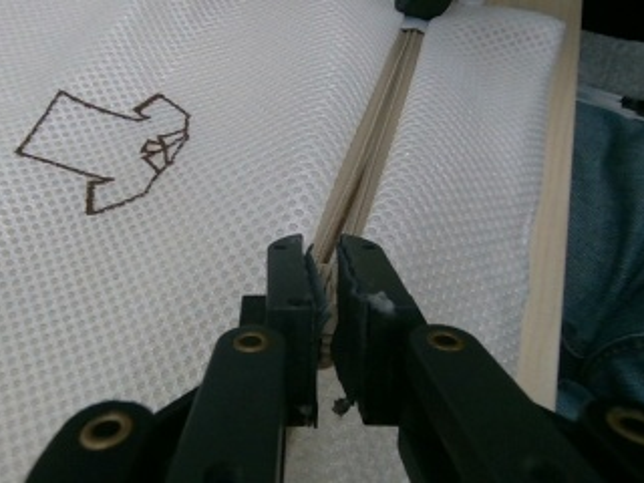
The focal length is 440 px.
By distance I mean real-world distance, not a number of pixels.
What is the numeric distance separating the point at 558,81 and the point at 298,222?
166mm

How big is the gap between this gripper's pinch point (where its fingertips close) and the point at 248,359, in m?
0.050

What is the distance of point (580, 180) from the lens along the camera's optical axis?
0.275m

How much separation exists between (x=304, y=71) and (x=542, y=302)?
0.143 m

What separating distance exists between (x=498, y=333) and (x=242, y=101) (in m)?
0.142

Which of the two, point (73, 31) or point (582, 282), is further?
point (582, 282)

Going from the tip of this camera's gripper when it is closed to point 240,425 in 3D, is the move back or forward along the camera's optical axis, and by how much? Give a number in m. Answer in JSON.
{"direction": "back", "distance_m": 0.061}

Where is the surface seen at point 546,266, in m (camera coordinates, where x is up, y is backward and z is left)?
(-0.010, -0.178, -0.087)

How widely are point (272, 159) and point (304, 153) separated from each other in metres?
0.014

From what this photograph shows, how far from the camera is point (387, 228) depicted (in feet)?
0.550

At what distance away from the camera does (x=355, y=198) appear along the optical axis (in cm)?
17.7

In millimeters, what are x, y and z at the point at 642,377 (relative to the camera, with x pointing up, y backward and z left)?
(-67, -228, -157)

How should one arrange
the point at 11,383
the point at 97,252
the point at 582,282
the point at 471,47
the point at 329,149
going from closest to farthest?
the point at 11,383 < the point at 97,252 < the point at 329,149 < the point at 471,47 < the point at 582,282

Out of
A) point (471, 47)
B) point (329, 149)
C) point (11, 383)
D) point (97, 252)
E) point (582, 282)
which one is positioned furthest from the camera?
point (582, 282)

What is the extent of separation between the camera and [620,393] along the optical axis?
235 millimetres

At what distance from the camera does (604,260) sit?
0.872ft

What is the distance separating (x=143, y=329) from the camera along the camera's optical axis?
0.465 ft

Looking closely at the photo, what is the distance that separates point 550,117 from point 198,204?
17.2 cm

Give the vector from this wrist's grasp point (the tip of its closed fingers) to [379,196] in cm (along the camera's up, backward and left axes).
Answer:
(2.5, -6.2, -2.2)

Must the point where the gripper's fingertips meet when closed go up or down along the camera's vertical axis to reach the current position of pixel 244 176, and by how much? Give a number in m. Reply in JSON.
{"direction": "up", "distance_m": 0.034}

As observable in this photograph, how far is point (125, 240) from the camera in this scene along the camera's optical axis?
156 millimetres

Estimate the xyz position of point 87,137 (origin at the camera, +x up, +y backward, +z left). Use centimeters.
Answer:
(4.3, -17.3, 9.7)

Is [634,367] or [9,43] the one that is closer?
[9,43]

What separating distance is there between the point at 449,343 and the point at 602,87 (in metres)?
1.355

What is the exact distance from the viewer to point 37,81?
18.2cm

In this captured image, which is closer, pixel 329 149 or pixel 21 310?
pixel 21 310

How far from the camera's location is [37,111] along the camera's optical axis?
0.572 feet
